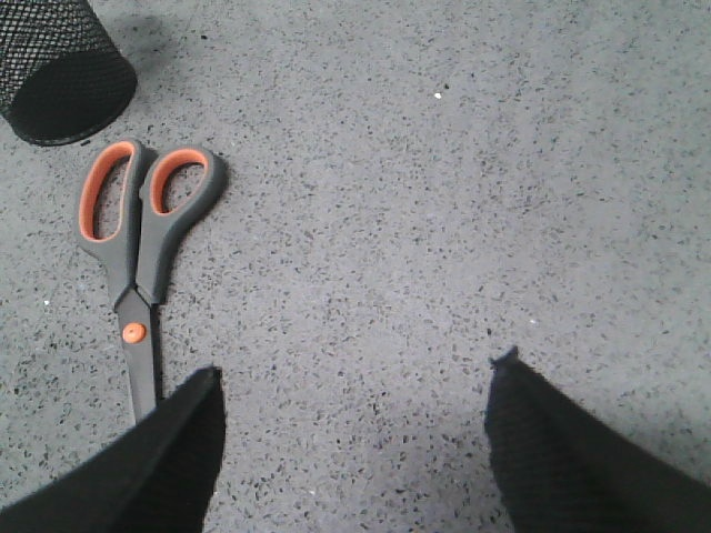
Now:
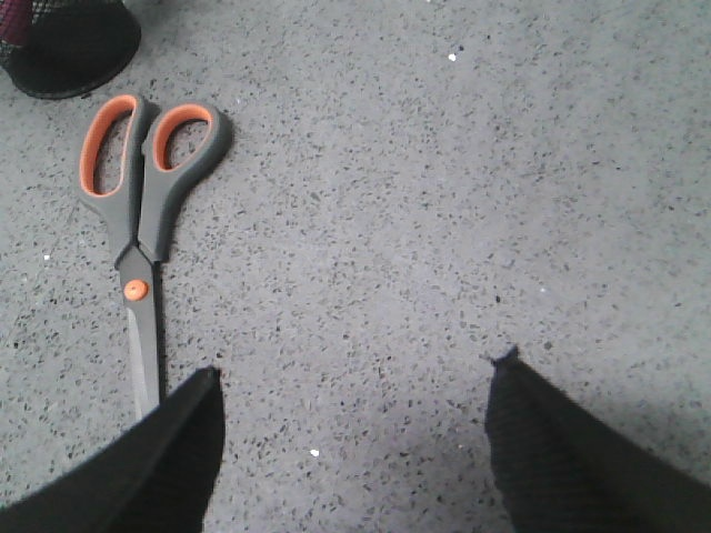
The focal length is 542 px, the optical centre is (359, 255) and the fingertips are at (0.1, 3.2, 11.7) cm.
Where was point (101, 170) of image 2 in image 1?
[100, 215]
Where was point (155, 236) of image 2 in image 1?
[153, 278]
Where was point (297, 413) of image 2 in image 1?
[293, 452]
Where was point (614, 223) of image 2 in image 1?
[600, 253]
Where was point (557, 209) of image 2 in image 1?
[544, 240]
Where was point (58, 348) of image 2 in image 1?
[58, 392]
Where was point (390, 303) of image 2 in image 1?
[383, 338]
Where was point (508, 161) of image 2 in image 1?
[495, 195]
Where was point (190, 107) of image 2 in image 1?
[186, 151]
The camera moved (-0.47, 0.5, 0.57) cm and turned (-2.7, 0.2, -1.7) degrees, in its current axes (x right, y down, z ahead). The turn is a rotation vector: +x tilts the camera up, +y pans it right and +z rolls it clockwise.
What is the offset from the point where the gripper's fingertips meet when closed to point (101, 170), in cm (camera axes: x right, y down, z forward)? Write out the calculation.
Match in image 1: (100, 215)
Lens distortion: small
Without the rotation = (100, 215) rotated by (2.7, -0.2, 1.7) degrees = (98, 181)
Shift in y = 181 - 170 = 11 px
Pixels from centre = 181 - 255 = -74 px
Depth = (focal length * move down - pixels from centre * move ahead) / shift = (542 * 0.5 - (-74) * 0.57) / 11 = (271 - (-42.18)) / 11 = 313.18 / 11 = 28.5 cm
Right of the camera: about -13.4 cm
Down from the camera: about -4.4 cm
Offset = (right, down, depth) - fingertips = (-13.4, -4.4, 28.5) - (0.1, 3.2, 11.7) = (-13.5, -7.6, 16.8) cm
Would closing now pinch that exact spot? no
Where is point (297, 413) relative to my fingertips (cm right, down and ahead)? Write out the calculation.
Match in image 1: (293, 452)
Lens distortion: small
Without the rotation = (293, 452) rotated by (2.7, -0.2, 1.7) degrees = (287, 422)
Shift in x = 287 - 297 = -10 px
Pixels from centre = 287 - 359 = -72 px
Depth = (focal length * move right - pixels from centre * move ahead) / shift = (542 * (-0.47) - (-72) * 0.57) / (-10) = (-254.74 - (-41.04)) / (-10) = -213.7 / (-10) = 21.4 cm
Right of the camera = (x - centre x) * depth / focal length = (297 - 359) * 21.4 / 542 = -2.4 cm
Down from the camera = (y - centre y) * depth / focal length = (413 - 255) * 21.4 / 542 = 6.2 cm
Offset = (right, down, depth) - fingertips = (-2.4, 6.2, 21.4) - (0.1, 3.2, 11.7) = (-2.5, 3.0, 9.7) cm
Would closing now pinch that exact spot? no
